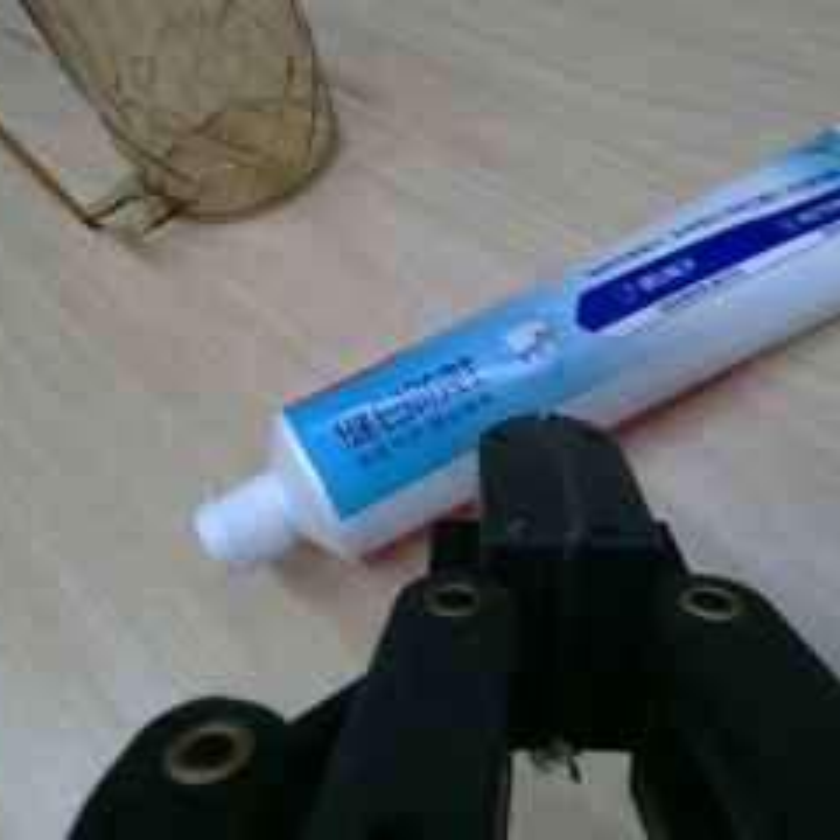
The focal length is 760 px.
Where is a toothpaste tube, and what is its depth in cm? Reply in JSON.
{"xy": [834, 222], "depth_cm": 18.3}
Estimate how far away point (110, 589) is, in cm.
18.3
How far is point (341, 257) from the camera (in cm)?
23.5
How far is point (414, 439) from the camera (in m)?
0.154
